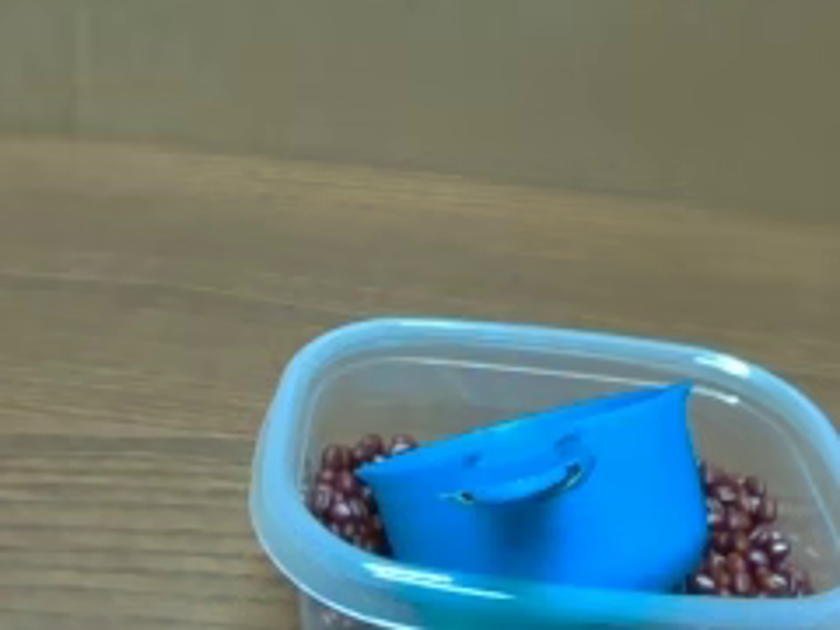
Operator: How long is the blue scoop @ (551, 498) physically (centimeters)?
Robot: approx. 7.7 centimeters
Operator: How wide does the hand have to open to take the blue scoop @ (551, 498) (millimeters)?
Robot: approx. 39 millimeters
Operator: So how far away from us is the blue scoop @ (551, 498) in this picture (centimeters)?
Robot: approx. 26.1 centimeters
